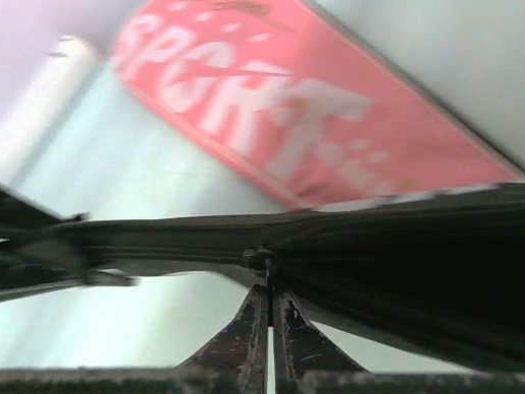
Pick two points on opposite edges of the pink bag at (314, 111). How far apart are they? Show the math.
Real size ≈ 16.7 cm
Edge pixels: (259, 185), (362, 49)
Size in the image = sqrt((362 - 259)^2 + (185 - 49)^2) = 171 px
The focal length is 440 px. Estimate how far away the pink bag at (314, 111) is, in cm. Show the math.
Distance from the camera = focal length * real size / size in the image = 440 * 16.7 / 171 = 43.0 cm
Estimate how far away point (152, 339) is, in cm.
39.4
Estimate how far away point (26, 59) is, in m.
0.66
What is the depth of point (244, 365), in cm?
8.3
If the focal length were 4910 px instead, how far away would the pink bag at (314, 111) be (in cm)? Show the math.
Distance from the camera = focal length * real size / size in the image = 4910 * 16.7 / 171 = 479.5 cm
